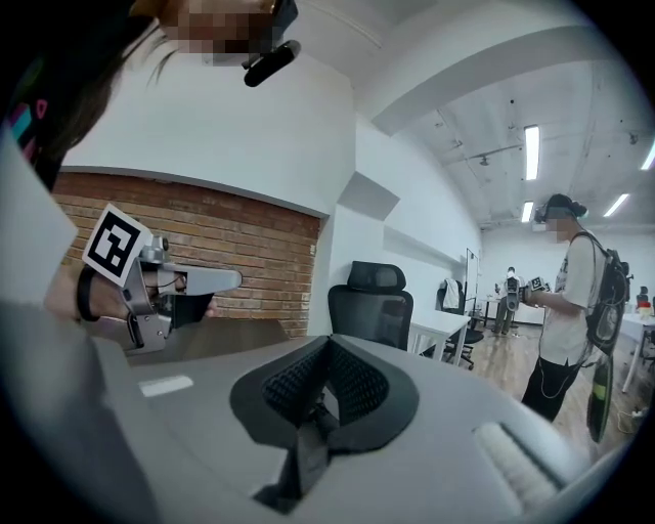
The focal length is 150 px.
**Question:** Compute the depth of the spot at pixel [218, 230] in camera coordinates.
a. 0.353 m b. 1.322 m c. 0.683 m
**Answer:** c.

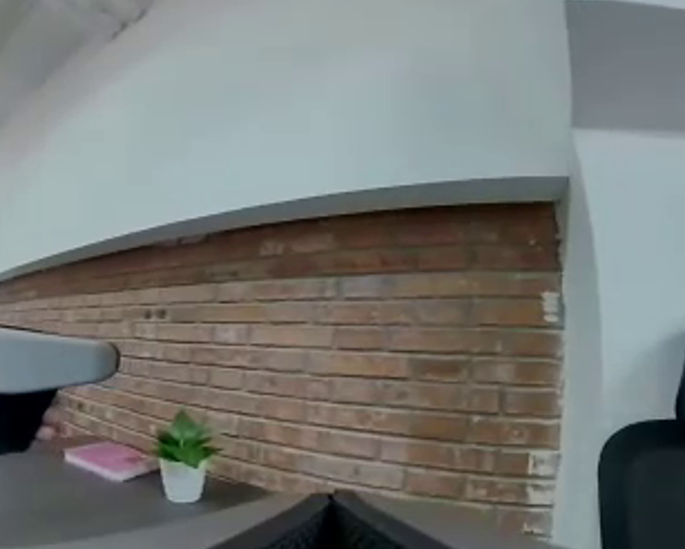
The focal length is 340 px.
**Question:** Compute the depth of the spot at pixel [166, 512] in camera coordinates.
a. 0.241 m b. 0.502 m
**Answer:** b.

